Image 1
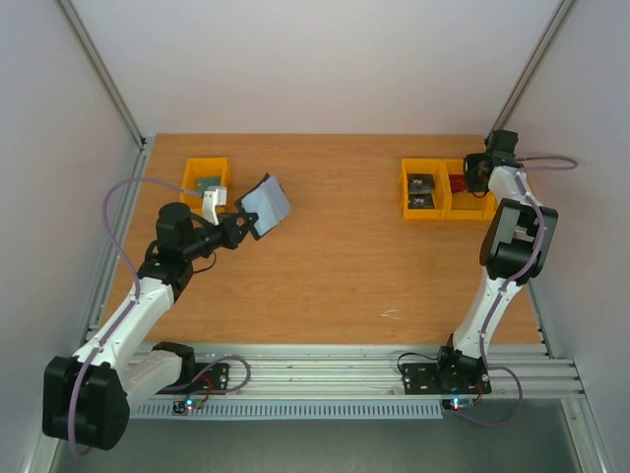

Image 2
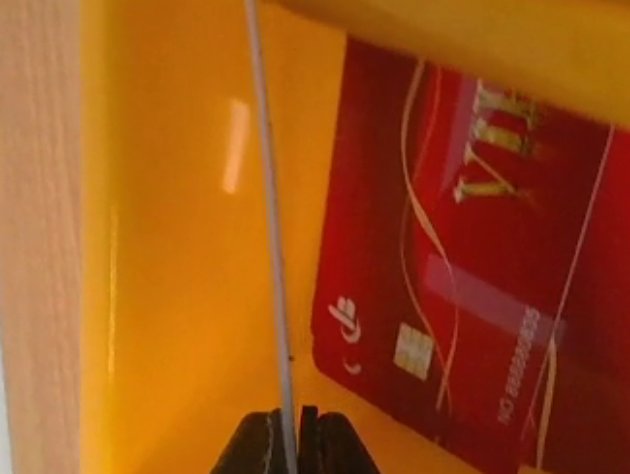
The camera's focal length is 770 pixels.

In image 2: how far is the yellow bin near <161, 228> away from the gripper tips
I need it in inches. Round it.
2 inches.
